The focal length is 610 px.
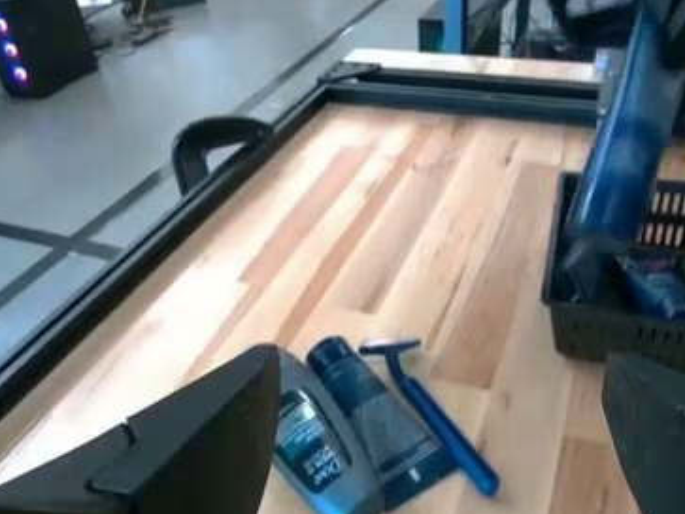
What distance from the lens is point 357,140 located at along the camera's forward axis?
0.643 m

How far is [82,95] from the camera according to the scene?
3.410m

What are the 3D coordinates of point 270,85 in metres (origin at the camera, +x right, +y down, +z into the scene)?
(-0.369, -0.891, 3.275)

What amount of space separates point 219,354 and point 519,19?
99.53 inches

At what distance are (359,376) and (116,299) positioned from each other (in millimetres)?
212

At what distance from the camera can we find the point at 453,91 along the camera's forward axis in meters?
0.693

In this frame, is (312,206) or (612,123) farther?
(312,206)

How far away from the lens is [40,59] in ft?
11.360

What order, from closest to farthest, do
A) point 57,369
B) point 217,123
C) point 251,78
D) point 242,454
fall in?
point 242,454 → point 57,369 → point 217,123 → point 251,78

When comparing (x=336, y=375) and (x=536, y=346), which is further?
(x=536, y=346)

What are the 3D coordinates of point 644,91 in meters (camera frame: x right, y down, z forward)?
(0.123, -0.067, 0.242)

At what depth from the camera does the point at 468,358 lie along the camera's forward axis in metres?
0.378

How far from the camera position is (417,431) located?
0.325m

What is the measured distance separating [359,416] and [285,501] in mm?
57

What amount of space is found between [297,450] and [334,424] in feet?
0.074

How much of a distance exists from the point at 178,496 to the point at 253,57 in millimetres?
3812

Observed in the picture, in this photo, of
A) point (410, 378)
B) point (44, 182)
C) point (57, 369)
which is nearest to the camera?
point (410, 378)

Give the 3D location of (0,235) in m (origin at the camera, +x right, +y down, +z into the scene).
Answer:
(-1.227, -0.075, 2.294)

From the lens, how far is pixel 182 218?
0.521 m

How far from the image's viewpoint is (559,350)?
362mm

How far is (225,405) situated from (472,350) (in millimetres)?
320

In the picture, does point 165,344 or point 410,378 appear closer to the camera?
point 410,378

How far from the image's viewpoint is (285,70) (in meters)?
3.433
